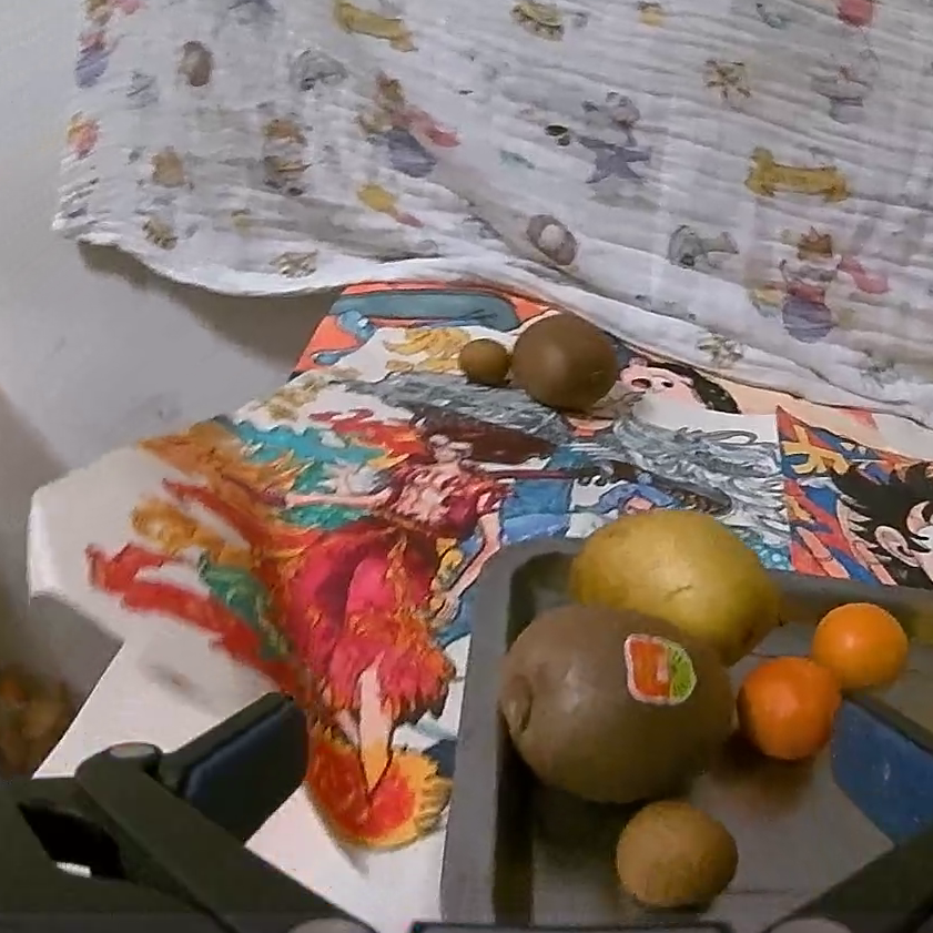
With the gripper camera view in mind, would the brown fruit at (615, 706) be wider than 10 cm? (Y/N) N
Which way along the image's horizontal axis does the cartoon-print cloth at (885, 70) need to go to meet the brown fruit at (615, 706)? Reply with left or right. left
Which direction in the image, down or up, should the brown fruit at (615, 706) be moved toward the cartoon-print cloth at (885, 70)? up
